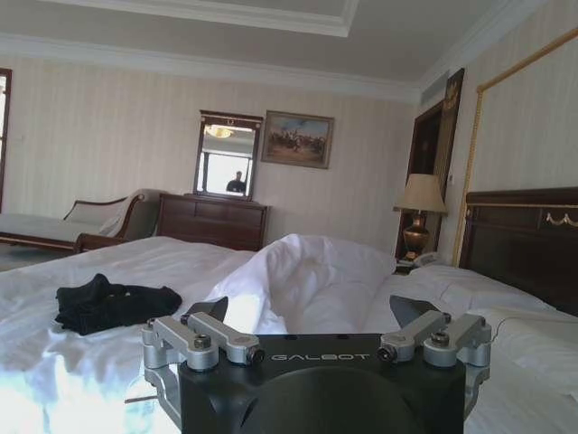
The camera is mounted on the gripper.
**How far is point x=456, y=103 to point x=31, y=42, in metres? Number only.**
4.69

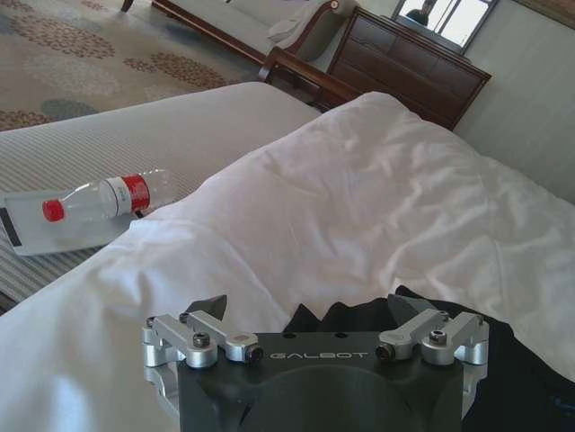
**How far is point x=54, y=67 to point x=210, y=96, in metres? Number only.**
1.27

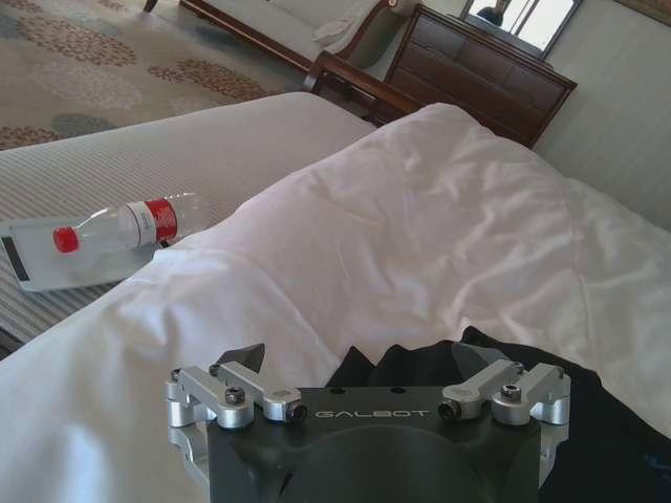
**How far is point x=180, y=217 to point x=73, y=107, in metres? Number only.**
1.52

